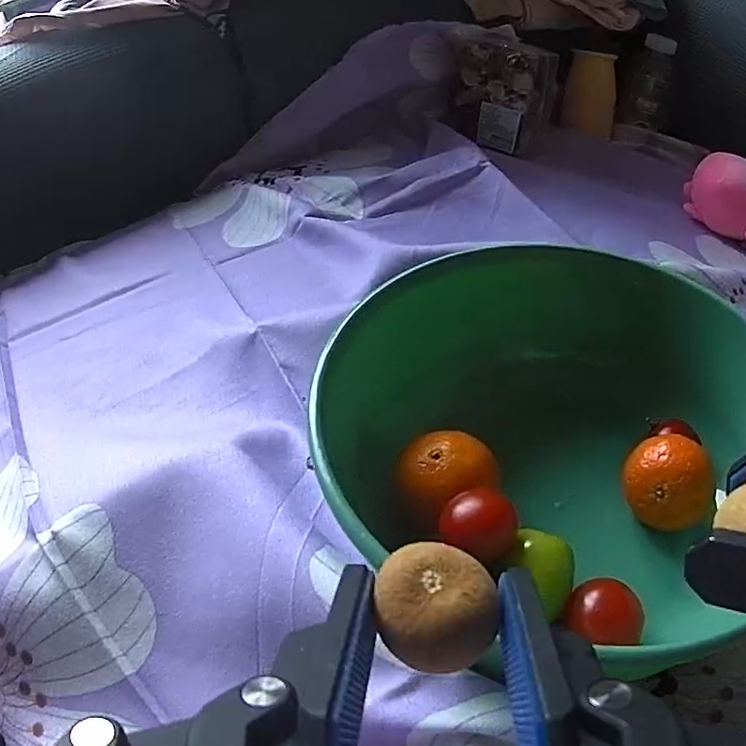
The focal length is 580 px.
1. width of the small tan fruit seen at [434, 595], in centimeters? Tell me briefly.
It's about 2.4 centimeters across.
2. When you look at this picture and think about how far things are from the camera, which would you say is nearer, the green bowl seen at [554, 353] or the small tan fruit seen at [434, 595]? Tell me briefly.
Going with the small tan fruit.
